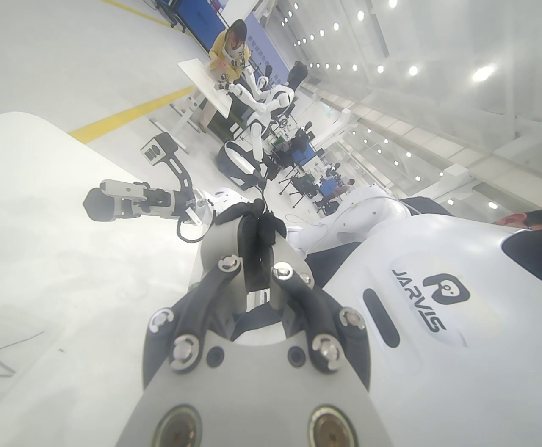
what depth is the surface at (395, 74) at It's about 4.296 meters away.
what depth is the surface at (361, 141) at It's about 5.781 meters away.
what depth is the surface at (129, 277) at It's about 0.492 meters away.
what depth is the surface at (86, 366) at It's about 0.356 meters away.
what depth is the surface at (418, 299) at It's about 0.204 meters away.
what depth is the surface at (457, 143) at It's about 4.033 meters away.
